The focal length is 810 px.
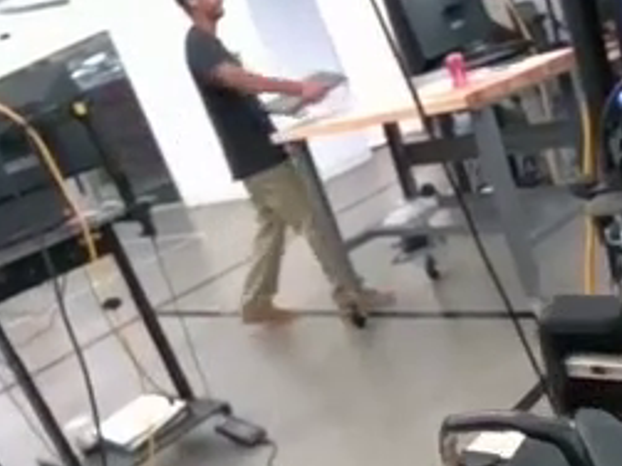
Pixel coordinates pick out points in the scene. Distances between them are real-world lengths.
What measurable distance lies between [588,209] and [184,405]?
2446 millimetres

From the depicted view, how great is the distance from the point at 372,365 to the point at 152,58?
12.414 ft

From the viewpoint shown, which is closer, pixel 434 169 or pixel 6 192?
pixel 6 192

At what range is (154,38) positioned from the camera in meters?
6.441

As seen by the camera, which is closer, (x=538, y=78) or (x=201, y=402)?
(x=538, y=78)

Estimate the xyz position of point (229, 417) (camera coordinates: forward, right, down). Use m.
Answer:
(3.301, -0.311, 0.737)

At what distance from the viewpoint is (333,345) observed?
384.0 cm

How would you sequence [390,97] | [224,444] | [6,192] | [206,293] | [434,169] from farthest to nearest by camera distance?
1. [206,293]
2. [434,169]
3. [390,97]
4. [224,444]
5. [6,192]

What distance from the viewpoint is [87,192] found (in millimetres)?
2941

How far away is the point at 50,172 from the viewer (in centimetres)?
288.4

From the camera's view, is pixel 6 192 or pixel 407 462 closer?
pixel 407 462

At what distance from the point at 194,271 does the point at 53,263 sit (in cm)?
277.2

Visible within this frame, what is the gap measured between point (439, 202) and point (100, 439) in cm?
192.5

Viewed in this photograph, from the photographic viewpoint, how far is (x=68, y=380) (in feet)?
13.231

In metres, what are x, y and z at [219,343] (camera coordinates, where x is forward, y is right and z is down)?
(4.484, -0.464, 0.596)

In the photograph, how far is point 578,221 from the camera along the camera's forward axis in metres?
3.581

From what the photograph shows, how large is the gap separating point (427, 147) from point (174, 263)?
102.67 inches

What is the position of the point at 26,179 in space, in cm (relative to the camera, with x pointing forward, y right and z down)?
(290.5, -88.7, -16.0)

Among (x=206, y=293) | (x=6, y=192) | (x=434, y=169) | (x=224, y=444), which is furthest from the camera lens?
(x=206, y=293)

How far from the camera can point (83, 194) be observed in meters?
2.934

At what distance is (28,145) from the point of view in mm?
2894

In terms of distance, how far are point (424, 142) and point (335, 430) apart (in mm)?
1596

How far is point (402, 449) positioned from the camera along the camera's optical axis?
266.6cm
